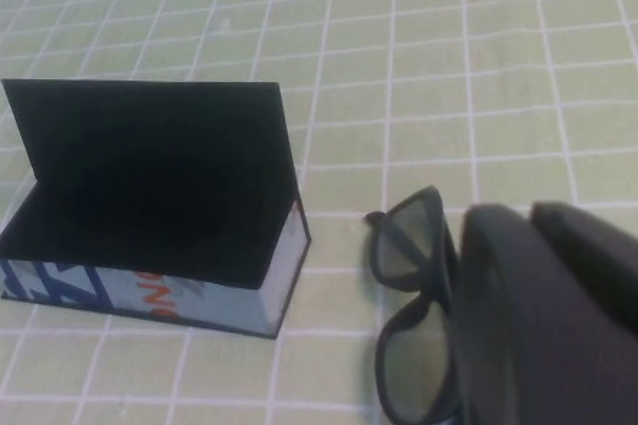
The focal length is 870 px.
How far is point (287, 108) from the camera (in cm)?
60.0
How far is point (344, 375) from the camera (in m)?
0.42
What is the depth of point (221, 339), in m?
0.46
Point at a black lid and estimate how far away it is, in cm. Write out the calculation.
Pixel: (166, 177)
Endpoints: (32, 166), (296, 188)
Size in pixels = √((296 - 32)² + (188 - 166)²) = 265 px
Real size ≈ 15.2 cm
Depth = focal length × real size / size in pixels = 870 × 15.2 / 265 = 49.9 cm
